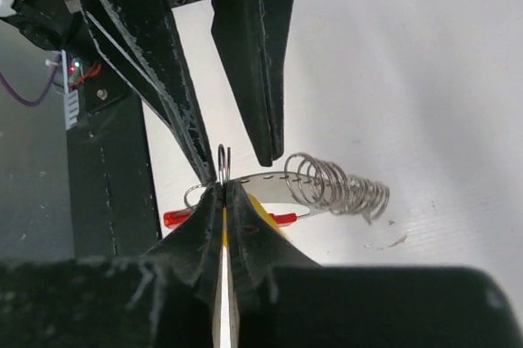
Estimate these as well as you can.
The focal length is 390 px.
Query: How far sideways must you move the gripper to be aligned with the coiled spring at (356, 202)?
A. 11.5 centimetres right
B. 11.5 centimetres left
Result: A.
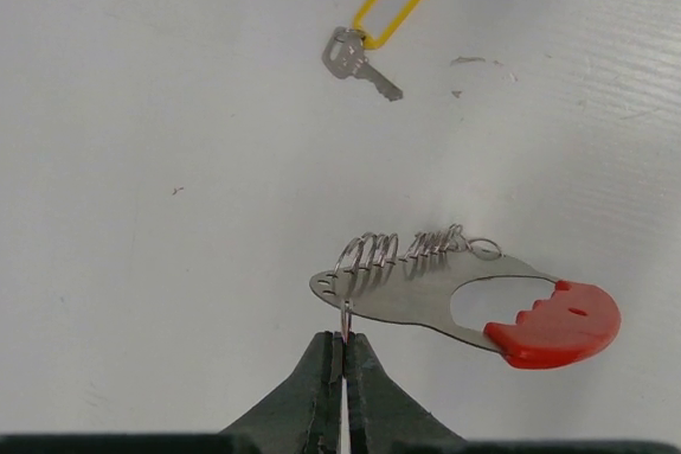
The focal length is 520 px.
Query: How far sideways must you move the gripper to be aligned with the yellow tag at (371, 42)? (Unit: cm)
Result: 1.1 centimetres right
